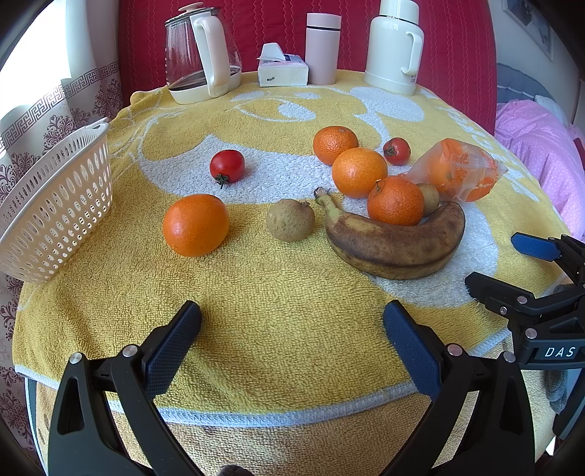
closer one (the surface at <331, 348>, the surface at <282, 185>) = The surface at <331, 348>
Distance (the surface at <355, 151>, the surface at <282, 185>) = 2.4 inches
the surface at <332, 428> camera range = 2.9 inches
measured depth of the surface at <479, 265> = 4.8 inches
